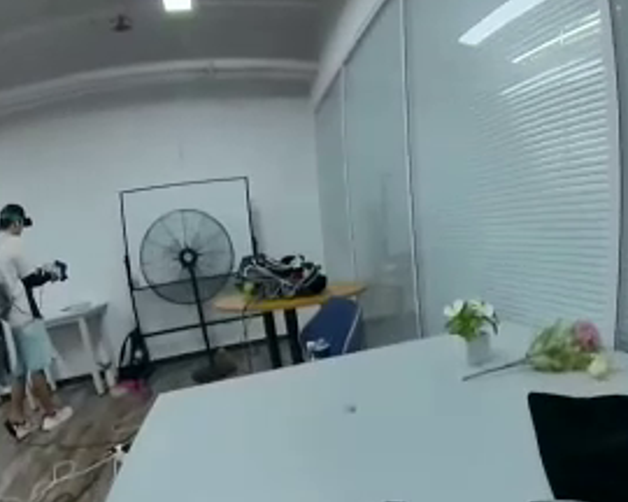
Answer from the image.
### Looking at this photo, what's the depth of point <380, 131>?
82.7 inches

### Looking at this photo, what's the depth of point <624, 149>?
23.3 inches

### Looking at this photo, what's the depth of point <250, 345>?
153.7 inches

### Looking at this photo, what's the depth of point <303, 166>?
160.3 inches

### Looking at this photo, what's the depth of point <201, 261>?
137.9 inches

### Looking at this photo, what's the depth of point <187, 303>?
137.6 inches

